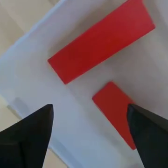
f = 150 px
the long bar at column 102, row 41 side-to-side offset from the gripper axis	1.0 centimetres to the right
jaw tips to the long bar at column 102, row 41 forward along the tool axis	2.9 centimetres
